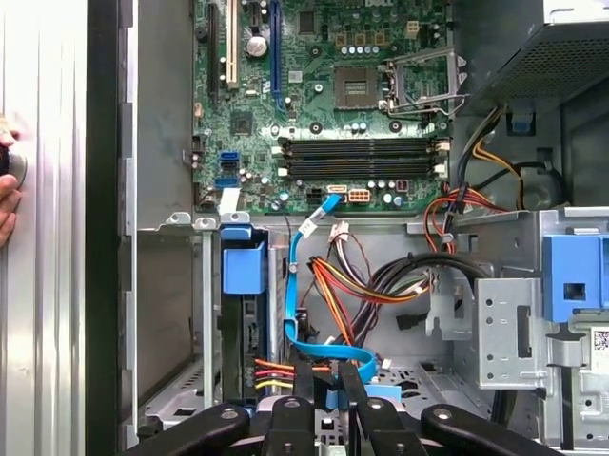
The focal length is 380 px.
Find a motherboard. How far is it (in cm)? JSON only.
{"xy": [322, 95], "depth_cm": 35.9}
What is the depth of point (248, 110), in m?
0.363
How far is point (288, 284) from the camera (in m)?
0.295
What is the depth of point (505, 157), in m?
0.356
